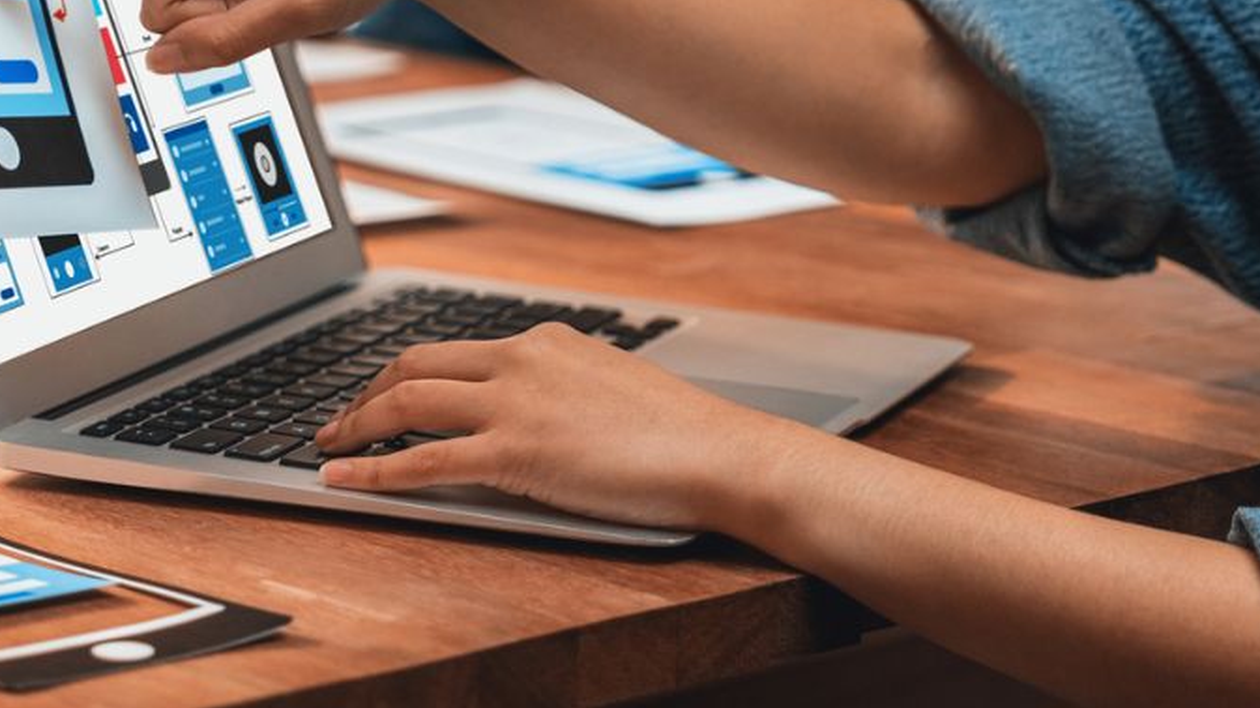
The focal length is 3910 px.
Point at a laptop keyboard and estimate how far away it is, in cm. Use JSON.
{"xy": [339, 371], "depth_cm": 138.9}
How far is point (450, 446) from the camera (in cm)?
123.9
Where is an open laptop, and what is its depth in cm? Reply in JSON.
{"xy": [272, 259], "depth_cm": 148.4}
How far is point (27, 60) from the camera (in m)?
1.325
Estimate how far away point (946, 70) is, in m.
1.521
